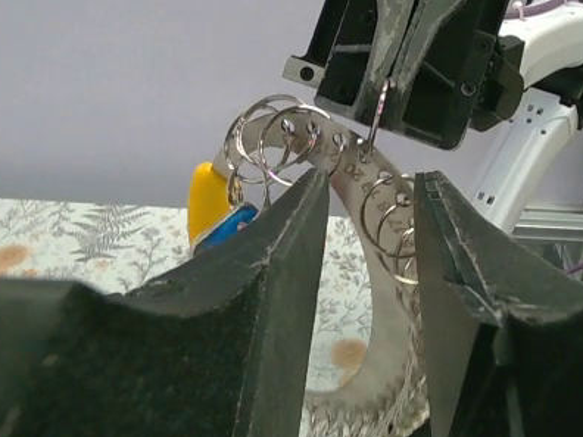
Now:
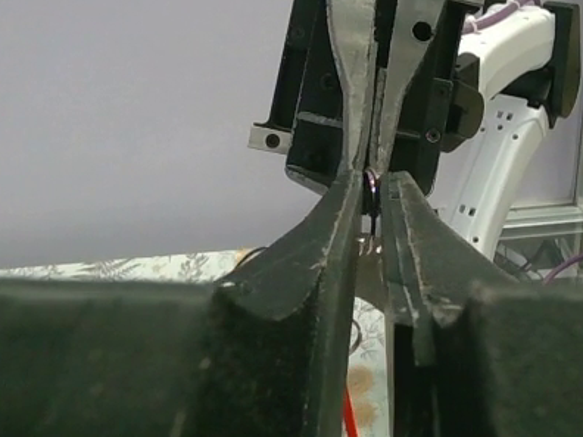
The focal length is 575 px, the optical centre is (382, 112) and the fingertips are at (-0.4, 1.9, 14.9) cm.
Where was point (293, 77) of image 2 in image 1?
[335, 14]
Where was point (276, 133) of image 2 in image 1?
[311, 66]
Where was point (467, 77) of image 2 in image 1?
[511, 56]
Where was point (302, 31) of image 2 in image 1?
out of view
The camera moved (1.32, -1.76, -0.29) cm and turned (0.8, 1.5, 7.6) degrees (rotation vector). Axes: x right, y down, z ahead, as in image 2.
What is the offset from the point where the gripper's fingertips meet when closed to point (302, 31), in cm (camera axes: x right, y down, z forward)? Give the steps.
Same point in image 1: out of view, so can't triangulate
Estimated depth ≈ 22.9 cm
Right of the camera = (x - centre x) · depth / focal length = (302 - 382) · 22.9 / 575 = -3.2 cm
Down from the camera = (y - centre y) · depth / focal length = (31 - 112) · 22.9 / 575 = -3.2 cm
Offset = (right, down, depth) - fingertips = (-3.2, -3.2, 22.9) - (-0.4, 1.9, 14.9) = (-2.8, -5.1, 8.0) cm
Between the fingers? no
